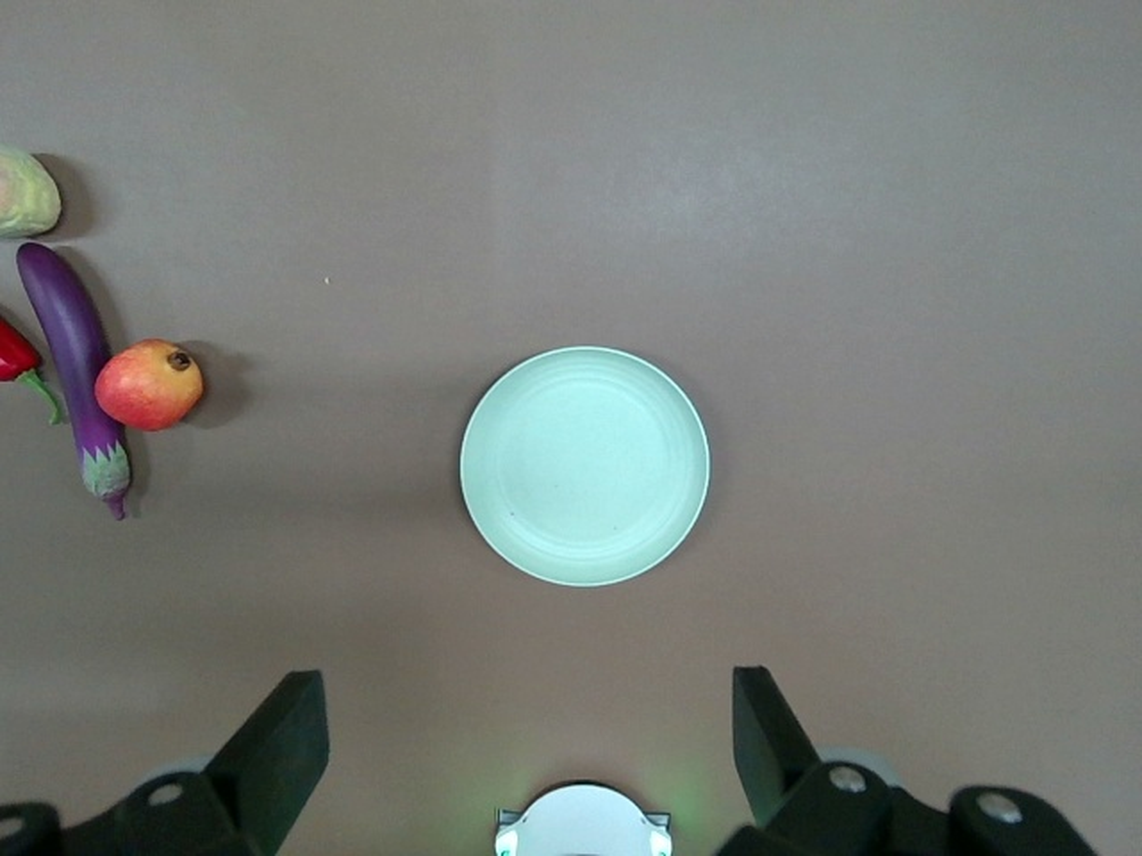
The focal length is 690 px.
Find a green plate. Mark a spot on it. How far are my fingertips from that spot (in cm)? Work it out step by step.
Where the fingertips would meet: at (529, 682), depth: about 16.4 cm
Green plate: at (586, 464), depth: about 63.8 cm
Forward = object depth - fingertip depth = 63.8 - 16.4 = 47.4 cm
Right of the fingertips: about 2.1 cm
Down from the fingertips: about -2.9 cm
Total distance = sqrt(forward^2 + right^2 + down^2) = sqrt(47.4^2 + 2.1^2 + (-2.9)^2) = 47.5 cm
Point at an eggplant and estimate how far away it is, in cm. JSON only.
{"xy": [70, 357], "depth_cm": 58.4}
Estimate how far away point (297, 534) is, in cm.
66.2
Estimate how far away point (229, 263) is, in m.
0.606
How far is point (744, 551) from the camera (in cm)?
66.5
